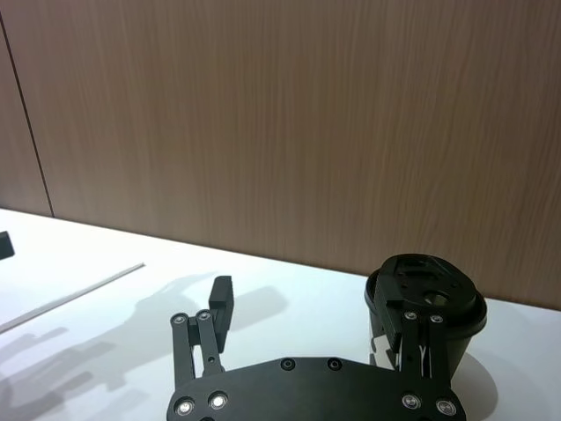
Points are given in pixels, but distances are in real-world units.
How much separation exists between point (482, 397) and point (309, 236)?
25.8 cm

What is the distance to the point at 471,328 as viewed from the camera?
21.6cm

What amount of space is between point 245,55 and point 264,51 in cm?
2.5

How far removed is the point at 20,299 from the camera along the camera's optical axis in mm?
417

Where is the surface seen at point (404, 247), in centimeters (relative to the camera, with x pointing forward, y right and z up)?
(43.8, 15.8, -4.8)

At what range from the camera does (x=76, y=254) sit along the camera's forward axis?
1.690 ft

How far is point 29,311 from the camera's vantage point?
395 millimetres

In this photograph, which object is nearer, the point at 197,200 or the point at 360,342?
the point at 360,342

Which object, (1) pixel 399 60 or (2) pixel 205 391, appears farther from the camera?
(1) pixel 399 60

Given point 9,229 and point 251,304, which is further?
point 9,229

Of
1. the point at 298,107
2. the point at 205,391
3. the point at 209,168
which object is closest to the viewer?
the point at 205,391

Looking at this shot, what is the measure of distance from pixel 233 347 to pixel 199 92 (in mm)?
315

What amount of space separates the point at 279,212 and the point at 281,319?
0.149 m

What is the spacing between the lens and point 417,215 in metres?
0.417

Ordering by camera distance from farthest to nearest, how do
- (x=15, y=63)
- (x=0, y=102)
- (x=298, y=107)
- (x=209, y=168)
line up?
(x=0, y=102)
(x=15, y=63)
(x=209, y=168)
(x=298, y=107)

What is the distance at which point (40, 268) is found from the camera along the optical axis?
482 mm

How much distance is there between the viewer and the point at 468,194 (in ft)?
1.276

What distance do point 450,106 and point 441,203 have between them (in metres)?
0.111

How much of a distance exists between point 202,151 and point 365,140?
0.726ft

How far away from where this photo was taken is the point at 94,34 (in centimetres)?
46.7

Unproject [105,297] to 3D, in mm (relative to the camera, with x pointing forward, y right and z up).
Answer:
(420, -213, -106)

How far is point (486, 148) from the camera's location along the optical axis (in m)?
0.365

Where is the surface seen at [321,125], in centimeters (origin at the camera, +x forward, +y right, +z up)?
(41.4, 5.0, 10.2)
